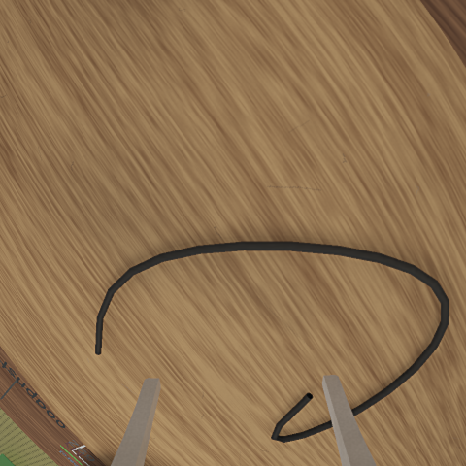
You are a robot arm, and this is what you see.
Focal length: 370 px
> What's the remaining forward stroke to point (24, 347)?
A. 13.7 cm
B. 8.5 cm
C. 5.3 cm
B
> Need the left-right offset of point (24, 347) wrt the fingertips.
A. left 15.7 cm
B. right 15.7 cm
A
